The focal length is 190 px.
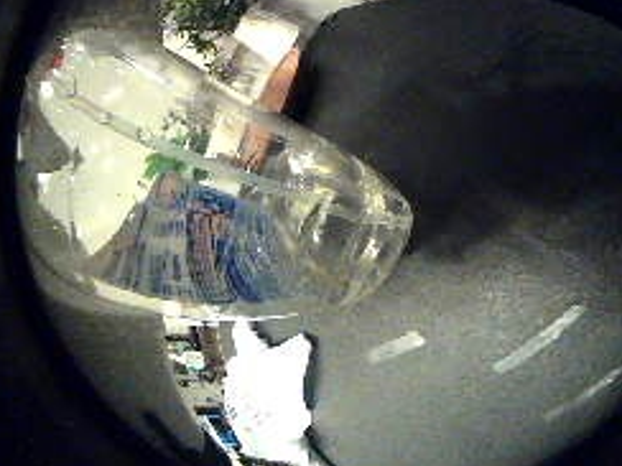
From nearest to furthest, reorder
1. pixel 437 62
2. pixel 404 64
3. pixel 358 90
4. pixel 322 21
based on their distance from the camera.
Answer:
1. pixel 437 62
2. pixel 404 64
3. pixel 358 90
4. pixel 322 21

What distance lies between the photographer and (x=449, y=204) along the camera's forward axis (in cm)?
8.5

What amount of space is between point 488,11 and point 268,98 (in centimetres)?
37.3

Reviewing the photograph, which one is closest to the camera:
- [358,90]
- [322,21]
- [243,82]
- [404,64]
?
[404,64]

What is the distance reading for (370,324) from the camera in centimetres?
13.2

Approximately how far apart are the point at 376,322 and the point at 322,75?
1.020 feet

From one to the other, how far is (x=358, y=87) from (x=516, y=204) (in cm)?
17.6

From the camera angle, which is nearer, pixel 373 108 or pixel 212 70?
pixel 373 108

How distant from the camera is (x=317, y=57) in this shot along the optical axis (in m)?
0.253

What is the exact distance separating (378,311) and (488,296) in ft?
0.234

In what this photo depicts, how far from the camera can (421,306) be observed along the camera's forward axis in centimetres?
10.0

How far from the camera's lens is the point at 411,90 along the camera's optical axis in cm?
9.9

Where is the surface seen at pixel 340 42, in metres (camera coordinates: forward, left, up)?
(0.193, -0.026, 0.283)

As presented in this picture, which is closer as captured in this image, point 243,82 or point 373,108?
point 373,108

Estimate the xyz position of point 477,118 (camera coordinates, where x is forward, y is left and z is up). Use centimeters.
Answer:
(6.4, -8.9, 5.7)

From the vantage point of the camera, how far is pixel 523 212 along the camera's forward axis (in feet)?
0.173

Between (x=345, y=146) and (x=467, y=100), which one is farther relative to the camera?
(x=345, y=146)

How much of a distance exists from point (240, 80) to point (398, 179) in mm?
548

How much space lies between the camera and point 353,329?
5.79 inches

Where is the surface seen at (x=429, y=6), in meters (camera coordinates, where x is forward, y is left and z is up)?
(0.067, -0.098, 0.204)

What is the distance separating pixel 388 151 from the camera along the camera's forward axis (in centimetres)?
12.0

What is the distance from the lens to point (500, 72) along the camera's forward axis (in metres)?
0.044
